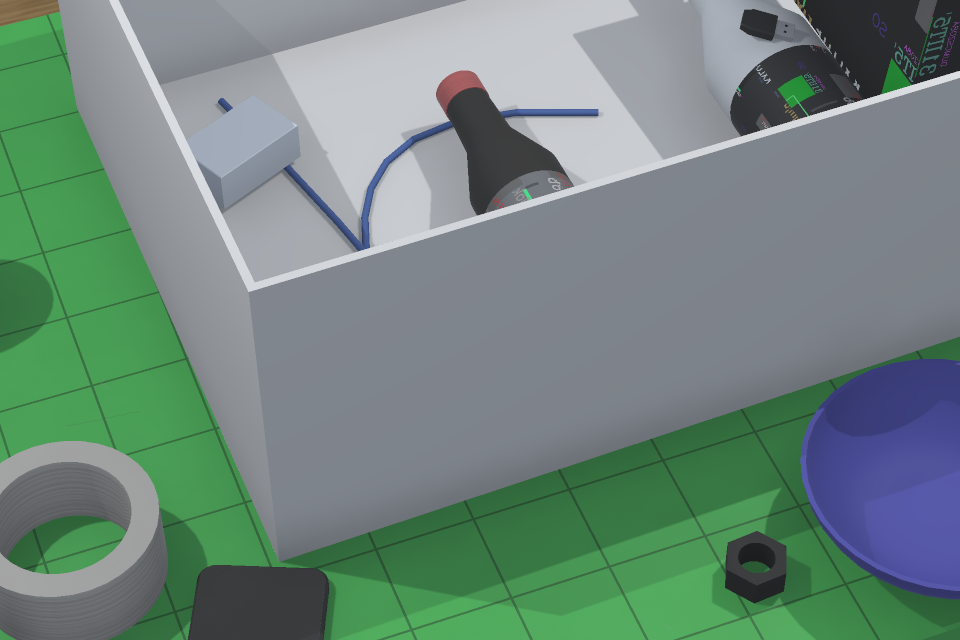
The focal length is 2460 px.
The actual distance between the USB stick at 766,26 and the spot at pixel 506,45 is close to 20cm.
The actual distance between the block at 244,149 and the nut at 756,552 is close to 42cm.
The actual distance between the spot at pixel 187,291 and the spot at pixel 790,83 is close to 40cm.
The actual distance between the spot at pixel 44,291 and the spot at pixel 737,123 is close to 44cm.
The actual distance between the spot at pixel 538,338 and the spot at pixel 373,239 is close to 24cm.
